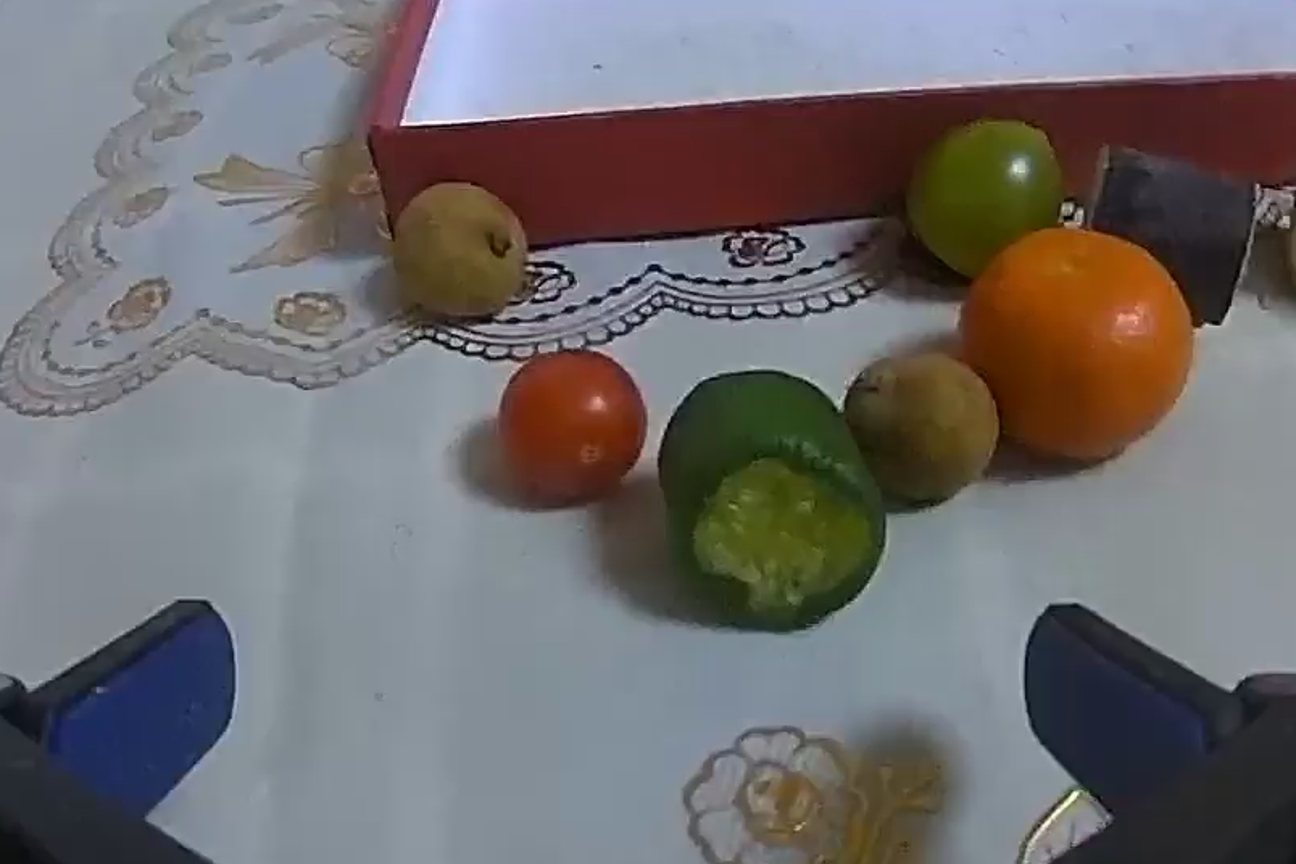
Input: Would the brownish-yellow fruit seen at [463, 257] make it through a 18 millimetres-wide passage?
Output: no
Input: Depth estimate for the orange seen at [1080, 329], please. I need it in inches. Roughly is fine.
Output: around 8 inches
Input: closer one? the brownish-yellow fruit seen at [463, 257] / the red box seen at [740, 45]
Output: the brownish-yellow fruit
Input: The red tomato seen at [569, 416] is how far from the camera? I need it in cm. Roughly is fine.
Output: around 21 centimetres
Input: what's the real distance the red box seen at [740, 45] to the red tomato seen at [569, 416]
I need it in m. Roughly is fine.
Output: around 0.19 metres
